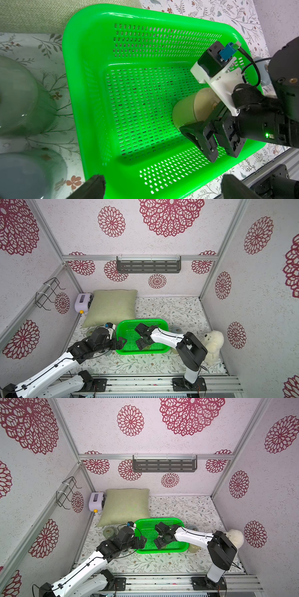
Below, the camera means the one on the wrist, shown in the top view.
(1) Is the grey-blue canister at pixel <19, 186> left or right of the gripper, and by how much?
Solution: Left: 13.9 cm
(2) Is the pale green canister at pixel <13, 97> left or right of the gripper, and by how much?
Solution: Left: 15.1 cm
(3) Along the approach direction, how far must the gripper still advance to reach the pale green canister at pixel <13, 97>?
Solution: 5.6 cm
